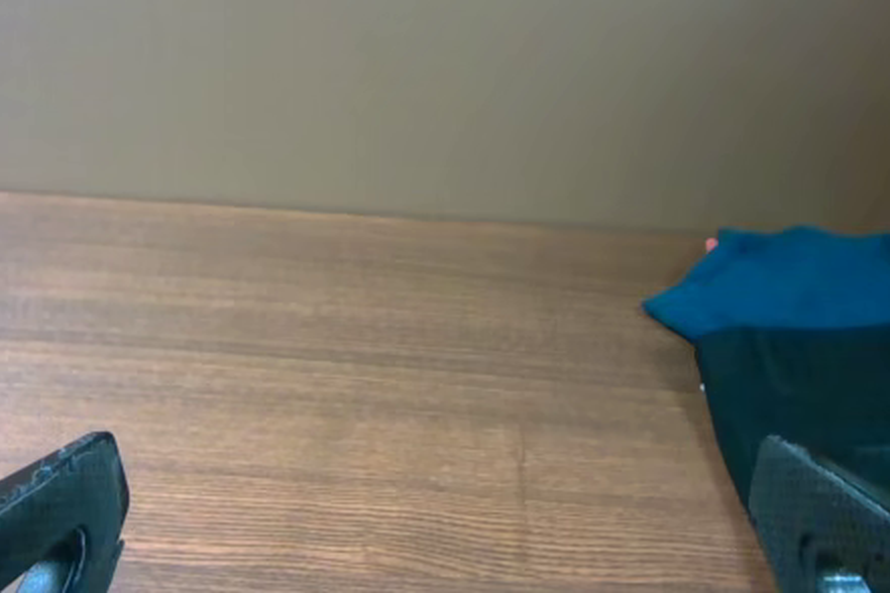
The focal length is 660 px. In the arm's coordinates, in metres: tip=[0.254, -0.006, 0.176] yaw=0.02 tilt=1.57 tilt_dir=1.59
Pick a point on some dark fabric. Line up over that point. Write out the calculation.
Dark fabric: at (804, 277)
Going straight down, the gripper lands: below the image
Offset right in the image ≈ 0.261 m
Offset up in the image ≈ 0.338 m
Image right, in the arm's axes = (cos(yaw), sin(yaw)) = (cos(0.02), sin(0.02)) = (1.000, 0.020)
Image up, in the arm's axes = (-sin(yaw), cos(yaw)) = (-0.020, 1.000)
Move = offset right × image right + offset up × image up = 0.261 × (1.000, 0.020) + 0.338 × (-0.020, 1.000) = (0.254, 0.343) m
Goal = tip + move = (0.254, -0.006) + (0.254, 0.343) = (0.508, 0.337) m
Distance to move = √(0.254² + 0.343²) = 0.427 m
Lined up before moving (within 0.02 m)? 0.427 ≥ 0.02, so no
